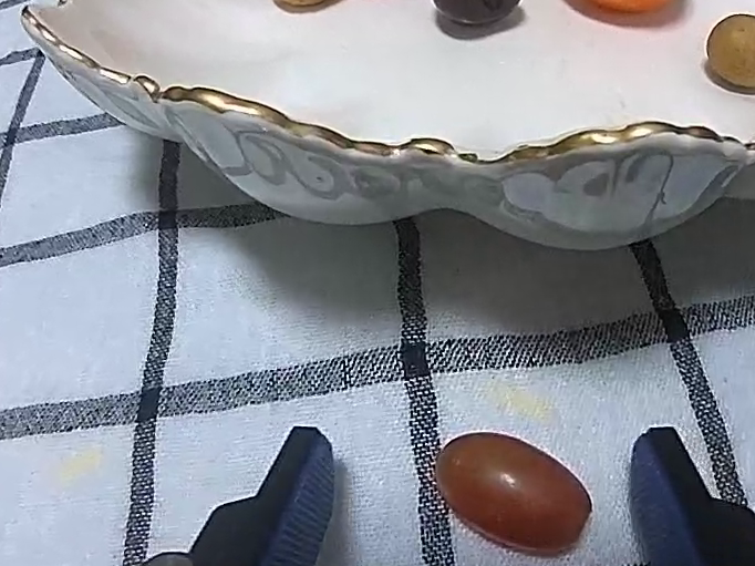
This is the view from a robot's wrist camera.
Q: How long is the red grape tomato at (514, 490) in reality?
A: Tip to tip, the red grape tomato at (514, 490) measures about 3.0 cm.
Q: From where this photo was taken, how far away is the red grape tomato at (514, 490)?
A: From where the picture was taken, the red grape tomato at (514, 490) is about 11.5 cm away.
